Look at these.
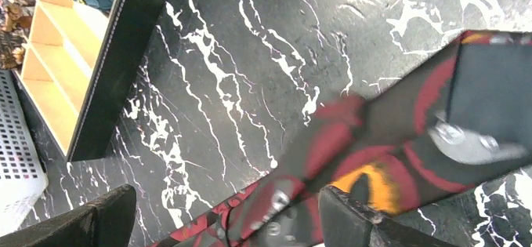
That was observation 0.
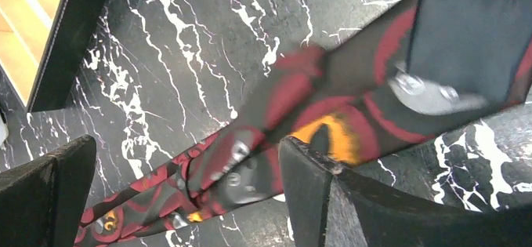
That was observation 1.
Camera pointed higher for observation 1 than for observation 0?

No.

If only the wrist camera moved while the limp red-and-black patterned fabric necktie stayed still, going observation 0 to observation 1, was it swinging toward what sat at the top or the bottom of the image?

The bottom.

